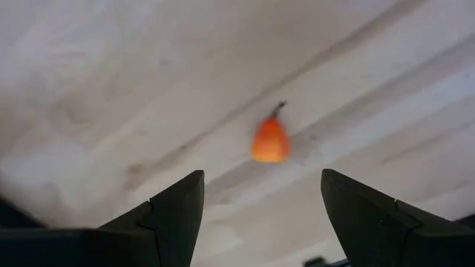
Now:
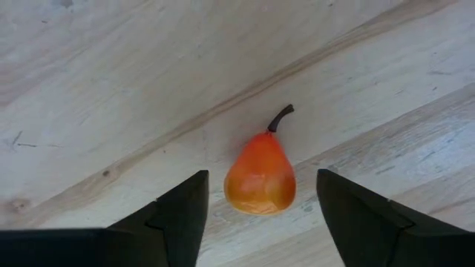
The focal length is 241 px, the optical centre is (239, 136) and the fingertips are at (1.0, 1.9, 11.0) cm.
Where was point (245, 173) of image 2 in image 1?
[260, 141]
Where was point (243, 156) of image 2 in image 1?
[259, 132]
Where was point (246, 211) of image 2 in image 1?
[262, 160]
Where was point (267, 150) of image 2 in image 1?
[272, 126]
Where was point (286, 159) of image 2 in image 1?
[284, 132]
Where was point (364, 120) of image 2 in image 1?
[328, 105]
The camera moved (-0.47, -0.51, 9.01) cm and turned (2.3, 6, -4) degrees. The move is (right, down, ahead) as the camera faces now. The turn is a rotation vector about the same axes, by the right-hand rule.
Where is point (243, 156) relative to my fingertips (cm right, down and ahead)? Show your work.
Same point in image 1: (259, 132)
Lens distortion: small, but the shift is too small to rely on once the turn is undone
Depth by eye ≈ 10.9 cm
Right of the camera = (x - centre x) · depth / focal length = (243 - 239) · 10.9 / 241 = 0.2 cm
Down from the camera = (y - centre y) · depth / focal length = (156 - 136) · 10.9 / 241 = 0.9 cm
From the fingertips = (right, down, depth) - fingertips = (0.2, 0.9, 10.9) - (1.0, 1.9, 11.0) = (-0.8, -1.0, -0.1) cm
Between the fingers? yes
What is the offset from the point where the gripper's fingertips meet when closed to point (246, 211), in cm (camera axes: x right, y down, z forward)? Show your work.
Same point in image 1: (262, 160)
Lens distortion: small
Corrected for the turn = (262, 160) rotated by (-2.3, -6, 4) degrees = (235, 170)
Parallax in y = 170 - 211 = -41 px
Pixels from centre = 170 - 136 = 34 px
Depth = (focal length · move down - pixels from centre · move ahead) / parallax = (241 · (-0.51) - 34 · 9.01) / (-41) = (-122.91 - 306.34) / (-41) = -429.25 / (-41) = 10.5 cm
Right of the camera = (x - centre x) · depth / focal length = (246 - 239) · 10.5 / 241 = 0.3 cm
Down from the camera = (y - centre y) · depth / focal length = (211 - 136) · 10.5 / 241 = 3.3 cm
From the fingertips = (right, down, depth) - fingertips = (0.3, 3.3, 10.5) - (1.0, 1.9, 11.0) = (-0.7, 1.4, -0.5) cm
Between the fingers? maybe
